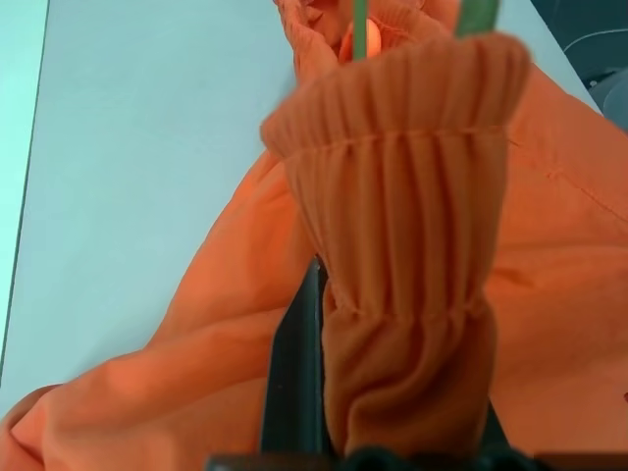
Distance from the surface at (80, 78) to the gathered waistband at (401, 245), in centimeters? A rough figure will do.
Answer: 34 cm
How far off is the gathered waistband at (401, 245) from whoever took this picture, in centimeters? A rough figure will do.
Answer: 7 cm
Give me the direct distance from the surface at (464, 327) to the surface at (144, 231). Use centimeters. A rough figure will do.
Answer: 23 cm
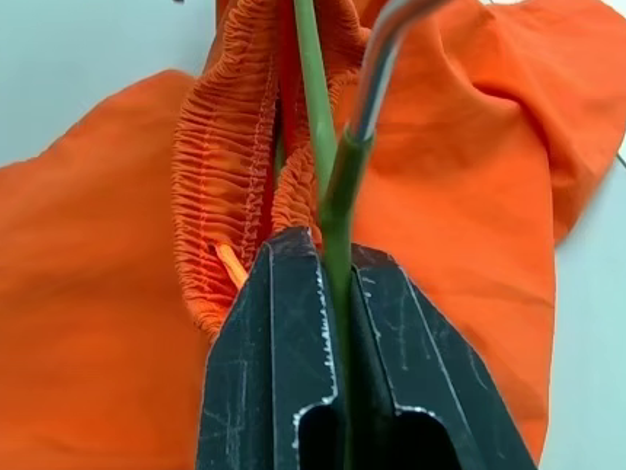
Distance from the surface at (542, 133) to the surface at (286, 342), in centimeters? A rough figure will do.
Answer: 21 cm
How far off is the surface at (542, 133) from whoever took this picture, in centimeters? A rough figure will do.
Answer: 24 cm
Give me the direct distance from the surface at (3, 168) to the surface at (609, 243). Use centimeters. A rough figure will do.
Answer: 26 cm
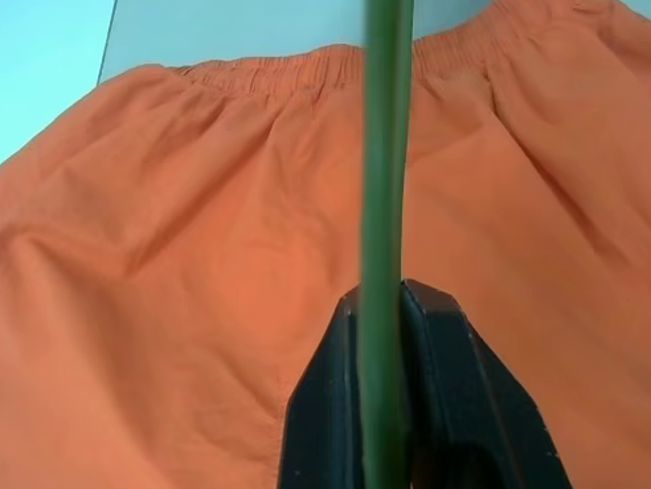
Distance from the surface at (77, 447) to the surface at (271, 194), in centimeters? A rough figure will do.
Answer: 14 cm
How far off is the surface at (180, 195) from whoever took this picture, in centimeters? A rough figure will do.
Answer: 26 cm
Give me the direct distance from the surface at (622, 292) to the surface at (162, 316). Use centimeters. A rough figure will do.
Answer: 20 cm
